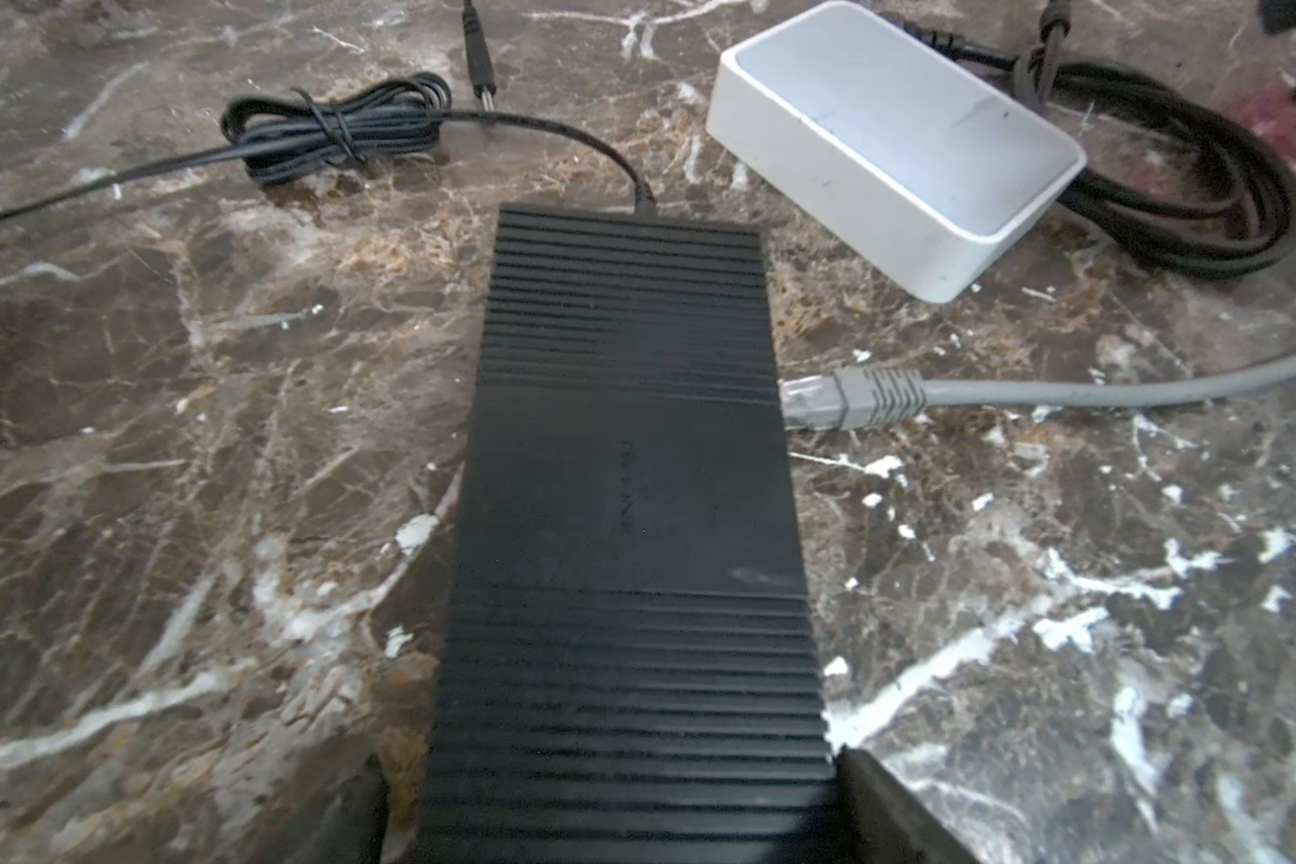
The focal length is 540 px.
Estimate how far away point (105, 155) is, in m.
0.167
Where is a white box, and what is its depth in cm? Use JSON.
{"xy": [908, 154], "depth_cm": 16.0}
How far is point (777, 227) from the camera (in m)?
0.175
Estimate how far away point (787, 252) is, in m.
0.171
